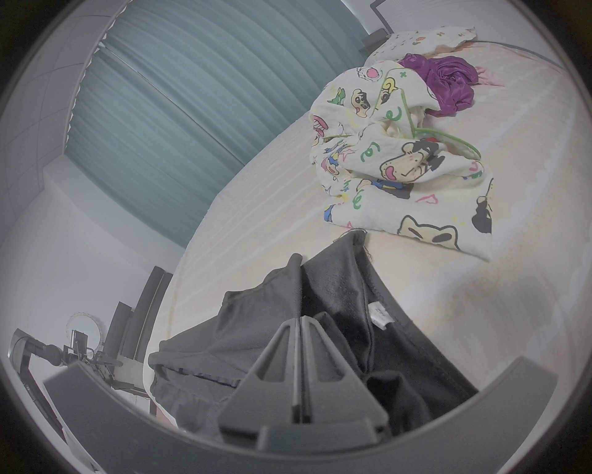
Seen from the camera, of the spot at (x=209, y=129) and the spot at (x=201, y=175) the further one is the spot at (x=201, y=175).
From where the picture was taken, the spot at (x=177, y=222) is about 1.8 m away.
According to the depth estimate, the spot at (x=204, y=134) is 1.2 m from the camera.
